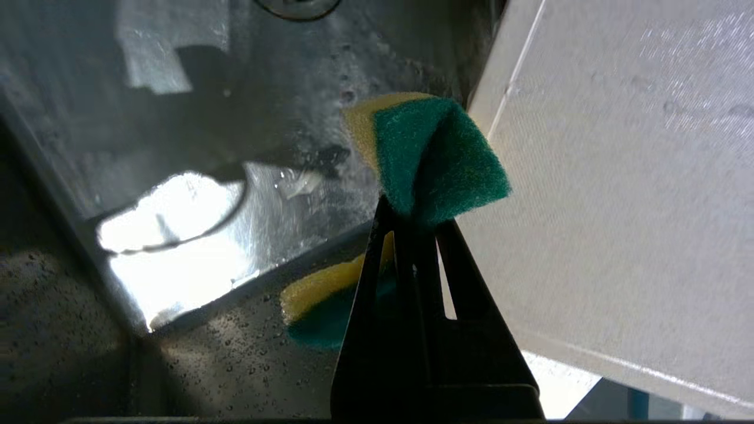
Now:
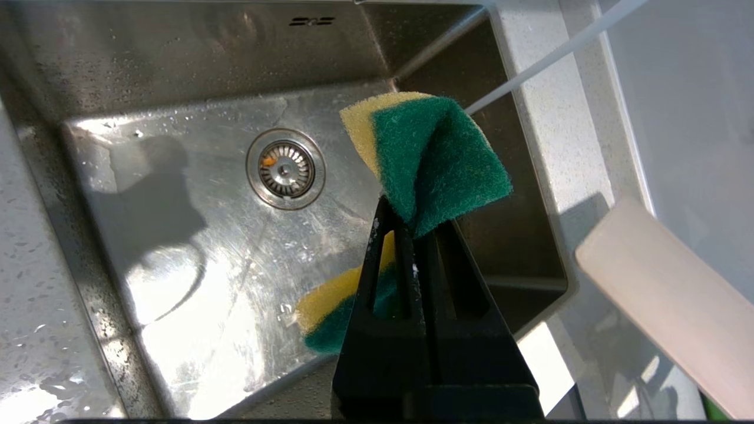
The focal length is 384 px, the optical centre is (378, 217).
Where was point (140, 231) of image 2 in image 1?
[23, 20]
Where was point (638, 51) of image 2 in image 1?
out of view
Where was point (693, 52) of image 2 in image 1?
out of view
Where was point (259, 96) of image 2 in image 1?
out of view
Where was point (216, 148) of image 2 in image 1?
out of view
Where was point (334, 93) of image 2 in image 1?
out of view
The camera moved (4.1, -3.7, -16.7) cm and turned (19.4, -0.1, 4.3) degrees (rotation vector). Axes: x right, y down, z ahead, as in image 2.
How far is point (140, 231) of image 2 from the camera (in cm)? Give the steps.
Match in image 1: (23, 20)
Lens distortion: small
With the camera's turn undone = (23, 20) rotated by (-19.4, 0.1, -4.3) degrees = (49, 188)
Disparity in x = 49 − 140 = -91 px
Pixels from centre = 49 − 378 = -329 px
Depth = (focal length × move right − pixels from centre × move ahead) ÷ disparity = (384 × 4.1 − (-329) × (-16.7)) ÷ (-91) = (1574.4 − 5494.3) ÷ (-91) = -3919.9 ÷ (-91) = 43.1 cm
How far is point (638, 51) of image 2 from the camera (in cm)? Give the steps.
Match in image 1: out of view, so can't triangulate
Depth ≈ 49.1 cm
